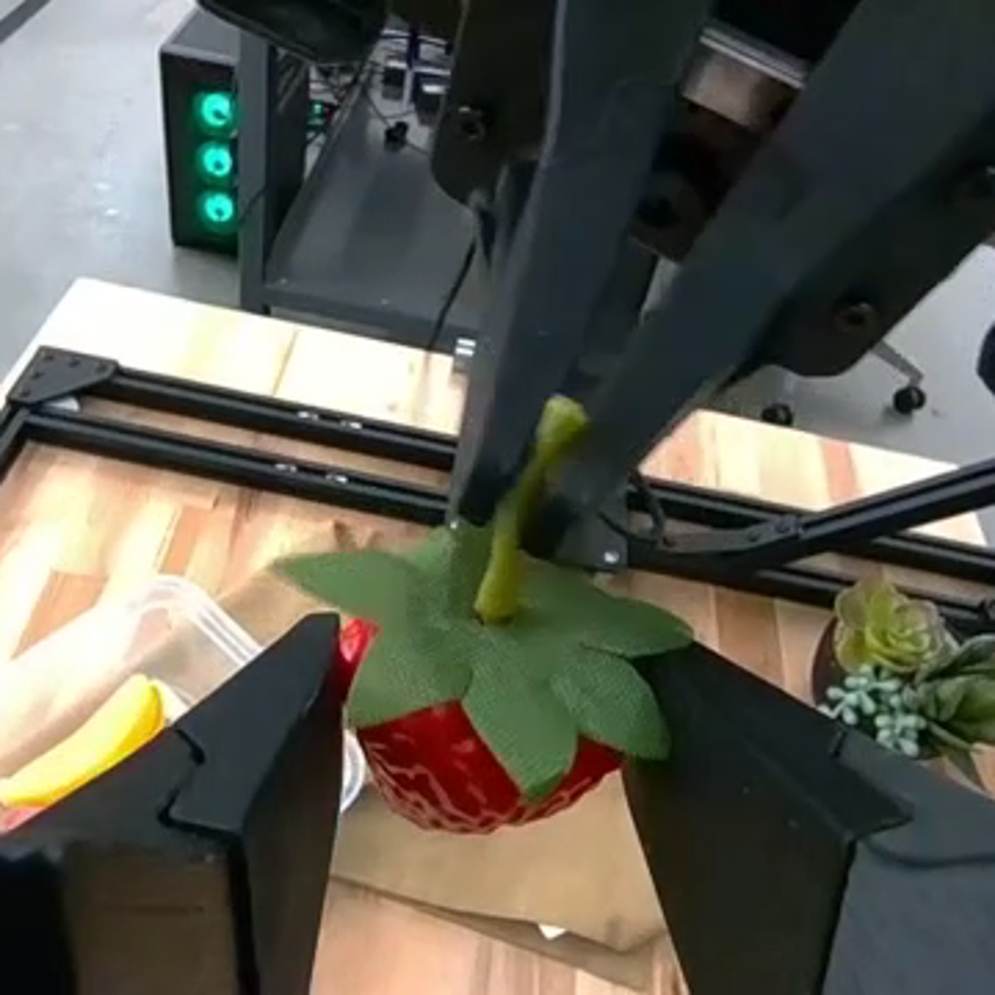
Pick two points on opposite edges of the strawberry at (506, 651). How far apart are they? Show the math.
Physical size: about 3.7 cm
Edge pixels: (445, 527), (578, 797)
Apparent size = sqrt((578 - 445)^2 + (797 - 527)^2) = 301 px
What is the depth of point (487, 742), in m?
0.091
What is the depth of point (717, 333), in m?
0.113
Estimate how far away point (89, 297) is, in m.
0.735
